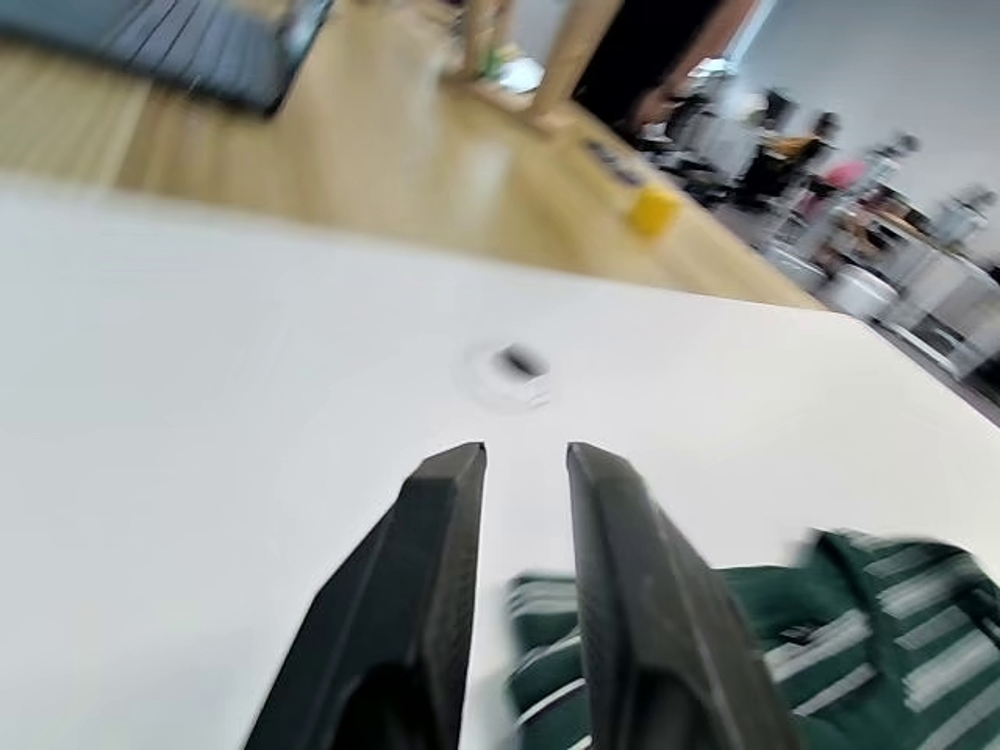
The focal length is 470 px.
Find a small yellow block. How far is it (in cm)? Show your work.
Location: (653, 214)
Opposite edges: (636, 201), (674, 220)
Size in pixels = √((674 - 636)² + (220 - 201)²) = 42 px
Real size ≈ 5.3 cm
Depth = focal length × real size / size in pixels = 470 × 5.3 / 42 = 59.3 cm
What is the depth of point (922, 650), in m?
0.22
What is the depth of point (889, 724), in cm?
18.7
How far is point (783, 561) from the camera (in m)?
0.23
